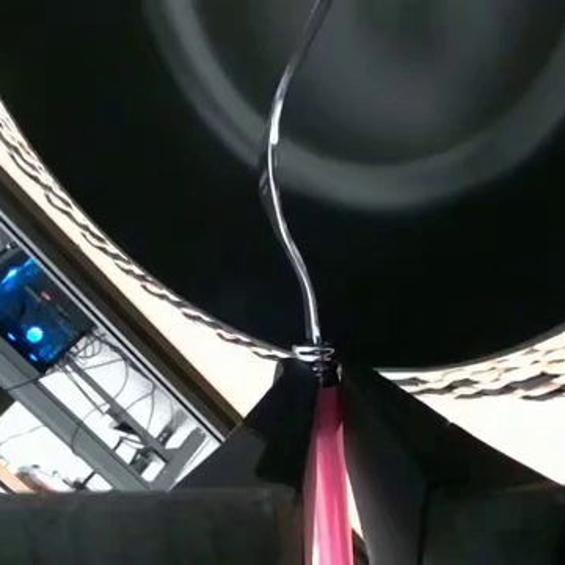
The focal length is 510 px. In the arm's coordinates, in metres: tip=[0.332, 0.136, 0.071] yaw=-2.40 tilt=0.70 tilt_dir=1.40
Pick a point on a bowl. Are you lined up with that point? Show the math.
Bowl: pixel (477, 157)
Where the gripper would land, going straight down: (396, 276)
Gap right in the picture ≈ 0.006 m
Gap up in the picture ≈ 0.024 m
Picture right, in the arm's axes = (cos(yaw), sin(yaw)) = (cos(-2.40), sin(-2.40)) = (-0.737, -0.675)
Picture up, in the arm's axes = (-sin(yaw), cos(yaw)) = (0.675, -0.737)
Move = gap right × picture right + gap up × picture up = 0.006 × (-0.737, -0.675) + 0.024 × (0.675, -0.737) = (0.012, -0.022) m
New position = tip + move = (0.332, 0.136) + (0.012, -0.022) = (0.344, 0.114) m
Distance to move = √(0.012² + (-0.022)²) = 0.025 m
Lined up (within 0.02 m)? 0.025 ≥ 0.02, so no
